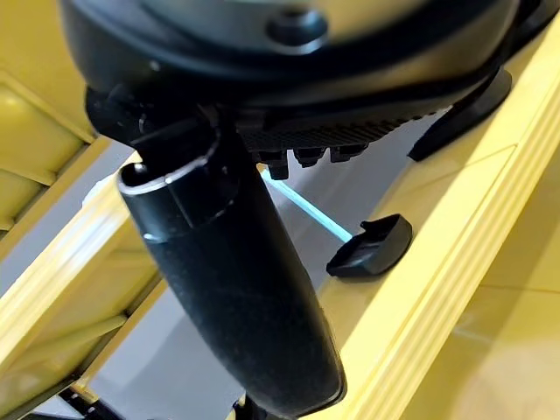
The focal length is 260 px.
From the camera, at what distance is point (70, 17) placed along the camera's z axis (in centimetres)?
4.3

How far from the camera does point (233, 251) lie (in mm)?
66

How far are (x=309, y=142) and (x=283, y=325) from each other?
5.2cm

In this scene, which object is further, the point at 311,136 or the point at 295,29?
the point at 311,136

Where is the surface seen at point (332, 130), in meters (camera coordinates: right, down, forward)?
(0.014, -0.022, 0.067)

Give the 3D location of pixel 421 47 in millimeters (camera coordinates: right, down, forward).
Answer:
(25, -29, 45)

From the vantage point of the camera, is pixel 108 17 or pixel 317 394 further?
pixel 317 394

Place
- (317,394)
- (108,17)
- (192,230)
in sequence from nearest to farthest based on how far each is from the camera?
(108,17) < (192,230) < (317,394)

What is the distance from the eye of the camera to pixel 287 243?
75mm

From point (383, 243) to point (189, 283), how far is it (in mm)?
418

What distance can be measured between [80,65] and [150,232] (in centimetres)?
3.6

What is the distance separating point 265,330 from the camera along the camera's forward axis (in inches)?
2.88

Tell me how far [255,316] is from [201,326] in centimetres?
1.6

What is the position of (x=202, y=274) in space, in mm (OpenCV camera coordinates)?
(-19, 15, 67)

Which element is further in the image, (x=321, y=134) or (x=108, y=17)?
(x=321, y=134)

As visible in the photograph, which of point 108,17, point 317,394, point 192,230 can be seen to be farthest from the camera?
point 317,394

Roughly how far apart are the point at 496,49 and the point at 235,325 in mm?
84

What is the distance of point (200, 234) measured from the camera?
63 millimetres

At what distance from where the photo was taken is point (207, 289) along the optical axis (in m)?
0.068

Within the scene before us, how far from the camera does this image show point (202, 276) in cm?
6.7

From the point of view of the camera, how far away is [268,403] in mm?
88

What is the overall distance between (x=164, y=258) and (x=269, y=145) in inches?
1.62

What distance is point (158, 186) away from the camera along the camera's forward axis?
55mm
